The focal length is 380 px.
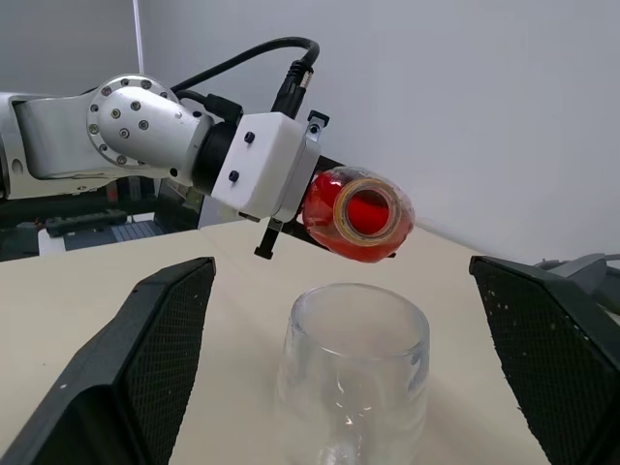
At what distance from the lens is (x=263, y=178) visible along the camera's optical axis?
0.576 feet

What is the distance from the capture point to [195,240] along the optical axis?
25.49 inches

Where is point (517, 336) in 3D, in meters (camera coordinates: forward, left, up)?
(0.081, -0.046, -0.022)

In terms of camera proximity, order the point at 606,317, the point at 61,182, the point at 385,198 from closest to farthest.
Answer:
the point at 606,317 → the point at 385,198 → the point at 61,182

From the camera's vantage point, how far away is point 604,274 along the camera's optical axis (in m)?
0.458

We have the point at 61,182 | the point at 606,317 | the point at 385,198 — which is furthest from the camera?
the point at 61,182

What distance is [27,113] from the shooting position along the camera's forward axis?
0.712 feet

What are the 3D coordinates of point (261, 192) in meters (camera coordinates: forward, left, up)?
(0.176, 0.020, 0.020)

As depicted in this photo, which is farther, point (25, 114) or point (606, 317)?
point (25, 114)

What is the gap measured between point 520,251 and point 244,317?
454mm

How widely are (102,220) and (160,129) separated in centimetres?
83.3

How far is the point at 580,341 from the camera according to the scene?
0.206 ft

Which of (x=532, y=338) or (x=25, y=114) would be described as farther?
(x=25, y=114)

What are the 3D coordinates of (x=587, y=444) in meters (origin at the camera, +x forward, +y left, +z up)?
(0.062, -0.047, -0.034)

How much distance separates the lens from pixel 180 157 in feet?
0.735

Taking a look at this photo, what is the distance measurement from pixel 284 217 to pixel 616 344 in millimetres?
164

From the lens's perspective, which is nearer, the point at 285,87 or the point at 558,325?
the point at 558,325

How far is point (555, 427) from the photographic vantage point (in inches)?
2.71

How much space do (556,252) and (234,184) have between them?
0.564 meters

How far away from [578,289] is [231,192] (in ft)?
0.488

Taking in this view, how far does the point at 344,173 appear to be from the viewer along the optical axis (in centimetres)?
18.5

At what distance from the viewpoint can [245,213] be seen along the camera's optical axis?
0.198 meters

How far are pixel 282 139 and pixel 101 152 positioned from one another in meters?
0.121
